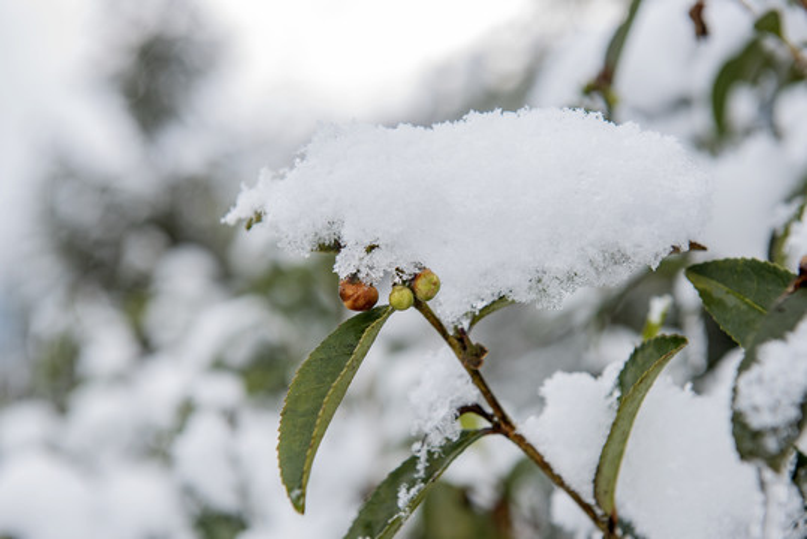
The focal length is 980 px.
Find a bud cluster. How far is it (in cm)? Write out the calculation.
Pixel: (397, 295)
Endpoints: (339, 295), (439, 286)
Size in the image = √((439 - 339)² + (295 - 286)²) = 100 px
Actual size ≈ 2.9 cm
Depth = focal length × actual size / size in the image = 980 × 2.9 / 100 = 28.4 cm
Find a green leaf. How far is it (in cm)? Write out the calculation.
Pixel: (321, 397)
Endpoints: (283, 484), (376, 307)
Size in the image = √((376 - 283)² + (484 - 307)²) = 200 px
Actual size ≈ 5.9 cm
Depth = focal length × actual size / size in the image = 980 × 5.9 / 200 = 28.9 cm
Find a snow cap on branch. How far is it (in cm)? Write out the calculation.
Pixel: (490, 204)
Endpoints: (229, 213), (705, 204)
Size in the image = √((705 - 229)² + (213 - 204)²) = 476 px
Actual size ≈ 13.8 cm
Depth = focal length × actual size / size in the image = 980 × 13.8 / 476 = 28.4 cm
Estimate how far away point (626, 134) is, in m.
0.293
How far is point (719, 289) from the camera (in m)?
0.305
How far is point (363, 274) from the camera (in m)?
0.287
